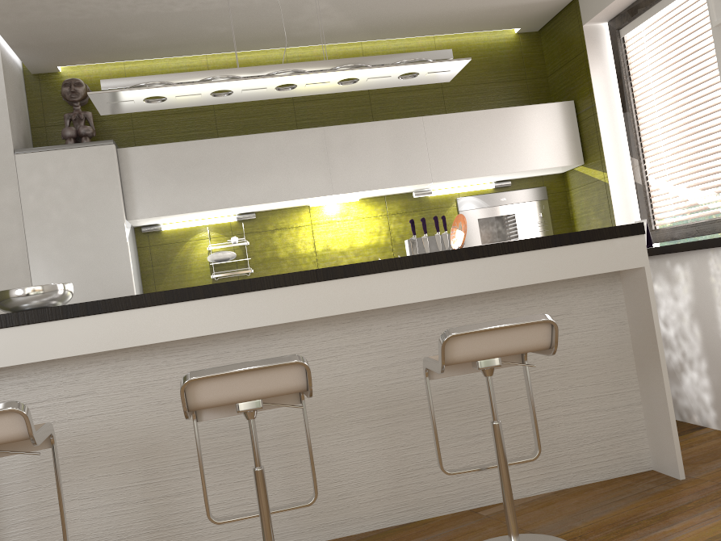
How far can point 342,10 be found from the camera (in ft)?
13.8

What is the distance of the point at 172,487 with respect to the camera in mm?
2930

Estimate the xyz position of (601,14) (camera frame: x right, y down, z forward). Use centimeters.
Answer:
(148, -157, 439)

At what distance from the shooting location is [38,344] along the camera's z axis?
8.77ft

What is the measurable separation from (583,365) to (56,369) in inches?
89.9

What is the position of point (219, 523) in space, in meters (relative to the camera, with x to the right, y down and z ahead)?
(-0.49, 0.89, 2.51)

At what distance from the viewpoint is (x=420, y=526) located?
303 cm

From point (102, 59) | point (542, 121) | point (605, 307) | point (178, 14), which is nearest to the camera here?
point (605, 307)

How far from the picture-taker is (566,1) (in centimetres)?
460

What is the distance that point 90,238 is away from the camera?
402 centimetres

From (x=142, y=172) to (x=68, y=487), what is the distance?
1989 mm

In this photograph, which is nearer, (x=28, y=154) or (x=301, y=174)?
(x=28, y=154)

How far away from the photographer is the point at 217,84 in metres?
3.06

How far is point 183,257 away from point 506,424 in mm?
2363

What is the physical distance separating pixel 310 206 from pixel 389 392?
1.92m

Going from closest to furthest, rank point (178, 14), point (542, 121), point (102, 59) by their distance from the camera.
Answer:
point (178, 14) < point (102, 59) < point (542, 121)

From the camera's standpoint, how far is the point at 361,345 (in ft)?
10.2

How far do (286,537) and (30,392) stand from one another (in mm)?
1195

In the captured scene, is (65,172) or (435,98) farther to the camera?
(435,98)

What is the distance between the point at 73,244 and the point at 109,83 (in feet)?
4.17

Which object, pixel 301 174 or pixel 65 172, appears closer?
pixel 65 172

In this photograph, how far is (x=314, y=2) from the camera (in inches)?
158

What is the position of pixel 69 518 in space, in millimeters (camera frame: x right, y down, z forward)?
(-1158, 986, 2850)
